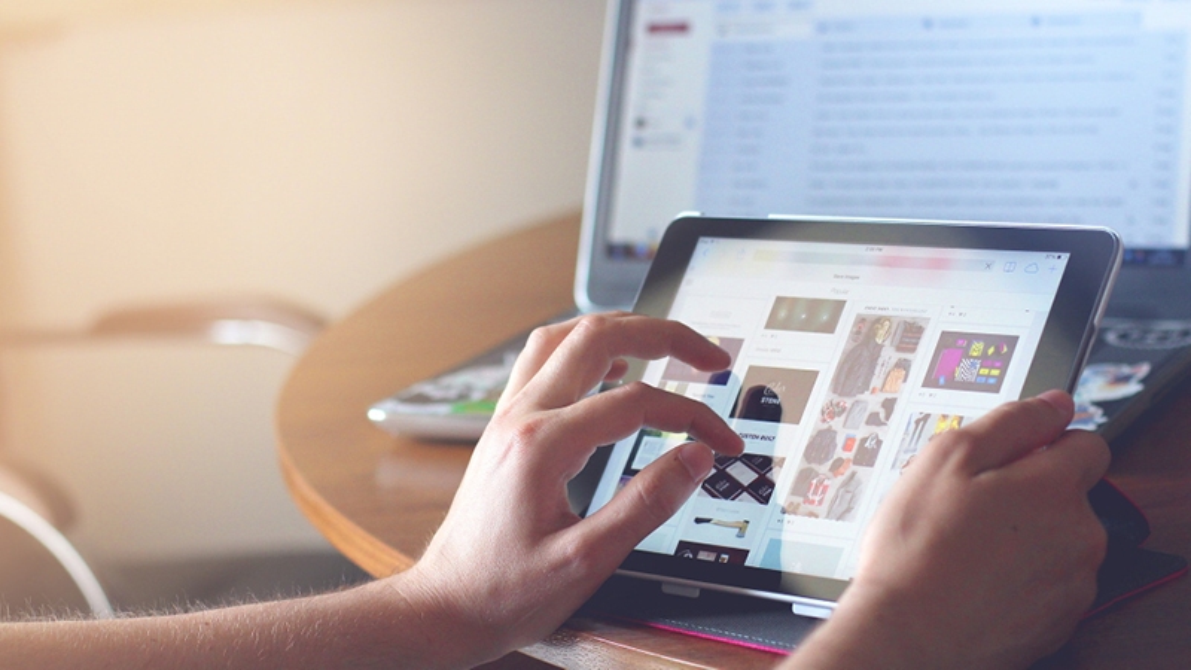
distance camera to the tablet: 62.8 centimeters
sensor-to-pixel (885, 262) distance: 65.1 centimeters
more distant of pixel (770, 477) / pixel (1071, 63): pixel (1071, 63)
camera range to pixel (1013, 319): 61.1 centimeters
